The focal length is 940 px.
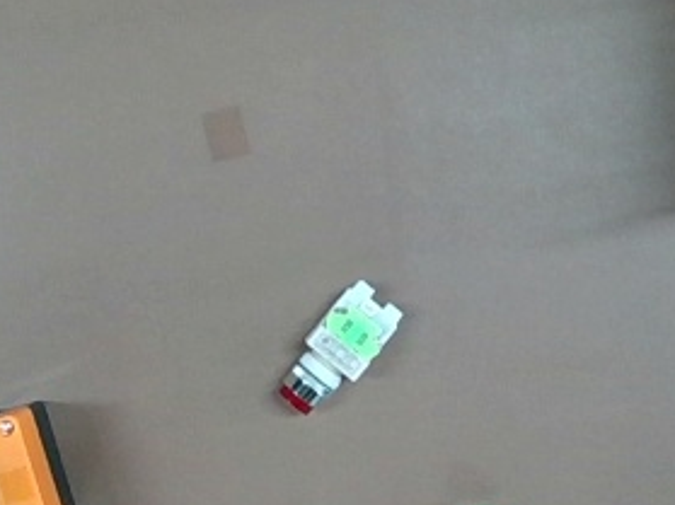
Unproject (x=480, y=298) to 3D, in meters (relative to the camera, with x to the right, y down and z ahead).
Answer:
(0.085, 0.029, 0.575)

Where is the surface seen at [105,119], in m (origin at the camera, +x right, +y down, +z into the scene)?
(-0.139, -0.078, 0.559)

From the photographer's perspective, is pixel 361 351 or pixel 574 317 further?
pixel 574 317

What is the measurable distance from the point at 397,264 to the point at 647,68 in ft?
0.616

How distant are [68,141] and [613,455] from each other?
0.382 m

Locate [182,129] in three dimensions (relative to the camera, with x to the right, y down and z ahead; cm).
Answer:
(-9.3, -7.2, 56.2)

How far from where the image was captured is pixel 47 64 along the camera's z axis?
557mm

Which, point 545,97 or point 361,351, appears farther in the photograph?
point 545,97

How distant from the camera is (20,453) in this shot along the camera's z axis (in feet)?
1.618

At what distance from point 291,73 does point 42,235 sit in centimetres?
17.7

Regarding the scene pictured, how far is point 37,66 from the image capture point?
0.557m

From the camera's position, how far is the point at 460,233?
574 millimetres

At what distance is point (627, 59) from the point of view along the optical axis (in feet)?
1.912

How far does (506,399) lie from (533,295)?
6.5 cm

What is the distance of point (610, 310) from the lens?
0.581 metres

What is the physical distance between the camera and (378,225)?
0.571 meters

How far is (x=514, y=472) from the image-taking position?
57.5 cm

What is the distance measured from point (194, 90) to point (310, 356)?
172 mm

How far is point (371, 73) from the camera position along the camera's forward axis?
0.571 m

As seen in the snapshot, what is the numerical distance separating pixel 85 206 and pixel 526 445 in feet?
0.998
